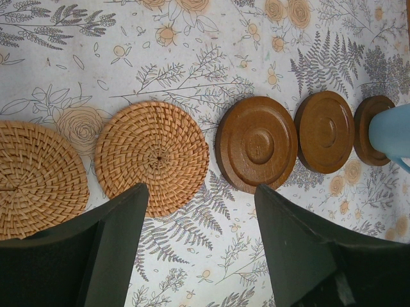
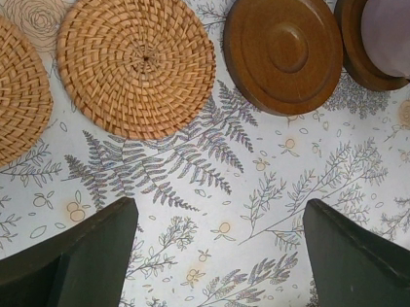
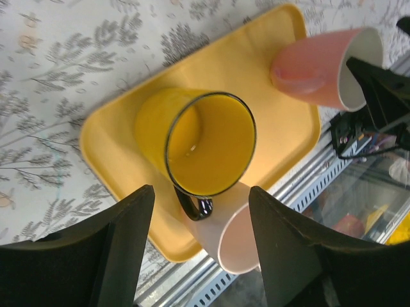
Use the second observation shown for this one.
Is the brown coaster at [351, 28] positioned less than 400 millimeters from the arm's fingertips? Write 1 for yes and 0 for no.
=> 1
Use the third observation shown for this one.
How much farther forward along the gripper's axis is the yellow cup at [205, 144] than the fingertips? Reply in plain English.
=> Depth-wise, along the approach, the yellow cup at [205, 144] lies in front of the fingers by 104 millimeters.
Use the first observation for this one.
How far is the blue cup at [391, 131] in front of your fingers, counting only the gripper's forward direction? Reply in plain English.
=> The axial distance from the jaws to the blue cup at [391, 131] is 160 millimeters.
